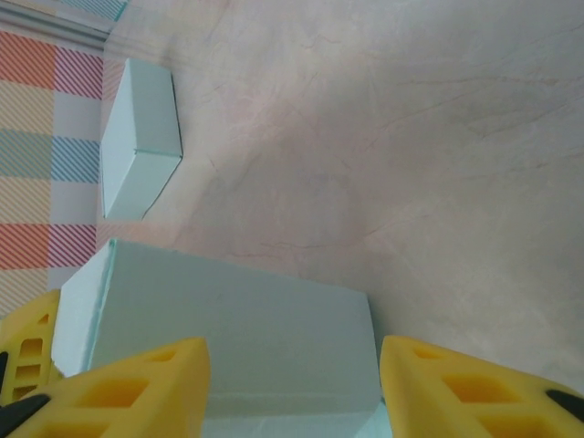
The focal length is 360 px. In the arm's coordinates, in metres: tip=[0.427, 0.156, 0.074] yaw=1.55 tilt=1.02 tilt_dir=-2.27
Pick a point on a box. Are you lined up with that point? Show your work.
Box: pixel (140, 141)
Going straight down, the gripper lands at: (425, 325)
Offset right in the image ≈ -0.239 m
Offset up in the image ≈ 0.126 m
Image right, in the arm's axes = (cos(yaw), sin(yaw)) = (cos(1.55), sin(1.55)) = (0.021, 1.000)
Image up, in the arm's axes = (-sin(yaw), cos(yaw)) = (-1.000, 0.021)
Move = offset right · image right + offset up · image up = -0.239 · (0.021, 1.000) + 0.126 · (-1.000, 0.021) = (-0.131, -0.236) m
New position = tip + move = (0.427, 0.156) + (-0.131, -0.236) = (0.296, -0.080) m
Length of the move = √((-0.131)² + (-0.236)²) = 0.270 m
Lined up (within 0.02 m)? 0.270 ≥ 0.02, so no
